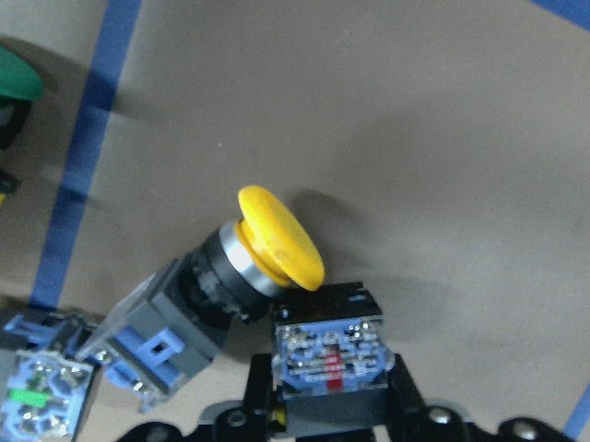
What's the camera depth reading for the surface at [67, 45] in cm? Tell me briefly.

About 14 cm.

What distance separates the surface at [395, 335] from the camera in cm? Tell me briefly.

18 cm.

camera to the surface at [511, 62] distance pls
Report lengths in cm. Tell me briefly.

16 cm.

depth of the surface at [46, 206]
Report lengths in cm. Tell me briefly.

I'd estimate 15 cm.

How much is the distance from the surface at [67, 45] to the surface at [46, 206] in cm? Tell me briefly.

Just about 6 cm.

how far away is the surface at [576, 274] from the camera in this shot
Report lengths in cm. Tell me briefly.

Its depth is about 18 cm.

